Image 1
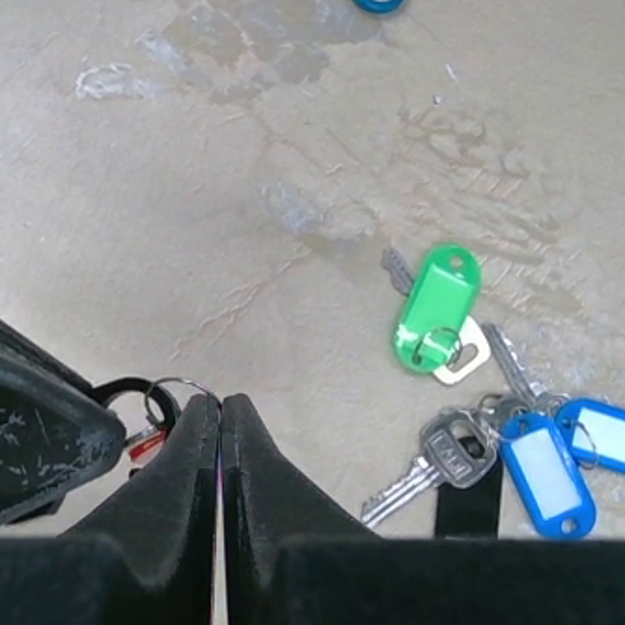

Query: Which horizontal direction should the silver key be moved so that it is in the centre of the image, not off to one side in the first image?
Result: left
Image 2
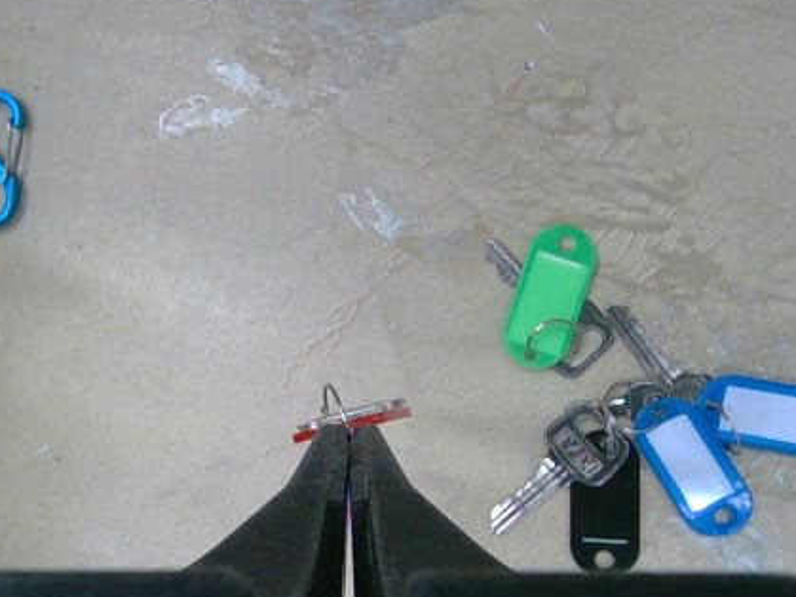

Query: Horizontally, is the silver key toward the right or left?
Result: right
